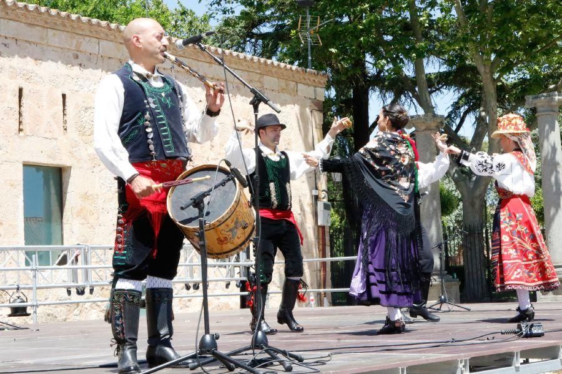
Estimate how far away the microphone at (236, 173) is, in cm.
448.8
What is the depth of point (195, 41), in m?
4.703
